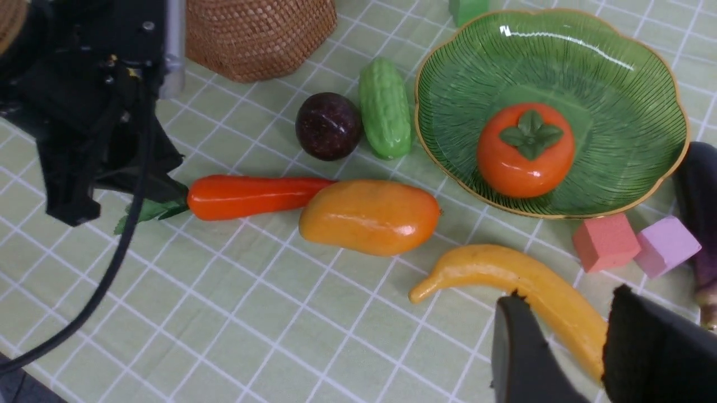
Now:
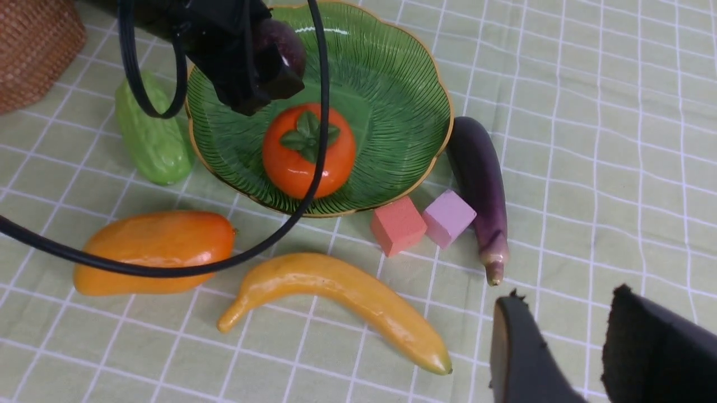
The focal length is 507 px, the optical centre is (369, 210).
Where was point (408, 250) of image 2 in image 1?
[610, 271]
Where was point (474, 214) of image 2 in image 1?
[698, 247]
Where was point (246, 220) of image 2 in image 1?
[448, 206]
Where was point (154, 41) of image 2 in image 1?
[392, 34]
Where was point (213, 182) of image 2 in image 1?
[424, 166]
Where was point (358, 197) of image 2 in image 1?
[563, 206]
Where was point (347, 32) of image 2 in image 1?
[579, 42]
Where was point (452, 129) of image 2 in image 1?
[686, 152]
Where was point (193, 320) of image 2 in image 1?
[387, 285]
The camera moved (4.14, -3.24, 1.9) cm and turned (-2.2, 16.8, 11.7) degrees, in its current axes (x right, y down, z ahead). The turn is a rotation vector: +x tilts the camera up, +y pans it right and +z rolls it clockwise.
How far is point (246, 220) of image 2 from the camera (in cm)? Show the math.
In image 1: (448, 206)
Lens distortion: small
Corrected for the turn = (448, 206) rotated by (2.2, -16.8, -11.7) degrees = (295, 186)
Parallax in x = 295 - 246 = 49 px
Pixels from centre = 295 - 369 = -74 px
Depth = (focal length × move right - pixels from centre × move ahead) / parallax = (507 × 4.14 - (-74) × 1.9) / 49 = (2098.98 - (-140.6)) / 49 = 2239.58 / 49 = 45.7 cm
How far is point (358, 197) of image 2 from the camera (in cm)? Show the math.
In image 1: (563, 206)
Lens distortion: small
Corrected for the turn = (563, 206) rotated by (2.2, -16.8, -11.7) degrees = (400, 165)
Parallax in x = 400 - 358 = 42 px
Pixels from centre = 400 - 369 = 31 px
Depth = (focal length × move right - pixels from centre × move ahead) / parallax = (507 × 4.14 - 31 × 1.9) / 42 = (2098.98 - 58.9) / 42 = 2040.08 / 42 = 48.6 cm
